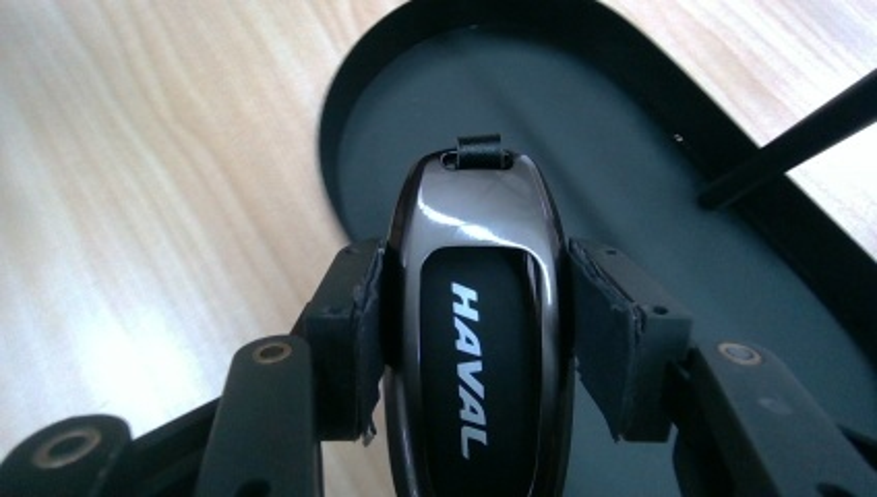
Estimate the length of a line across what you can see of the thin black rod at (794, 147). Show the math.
Actual size ≈ 1.1 cm
Edge pixels: (785, 133), (803, 160)
Size in pixels = √((803 - 785)² + (160 - 133)²) = 32 px
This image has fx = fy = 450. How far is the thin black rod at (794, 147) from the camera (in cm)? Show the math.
Depth = focal length × actual size / size in pixels = 450 × 1.1 / 32 = 15.5 cm
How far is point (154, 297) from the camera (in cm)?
20.6
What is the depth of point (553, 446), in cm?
8.2
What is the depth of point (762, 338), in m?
0.185
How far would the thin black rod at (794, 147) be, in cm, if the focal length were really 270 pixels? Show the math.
Depth = focal length × actual size / size in pixels = 270 × 1.1 / 32 = 9.3 cm
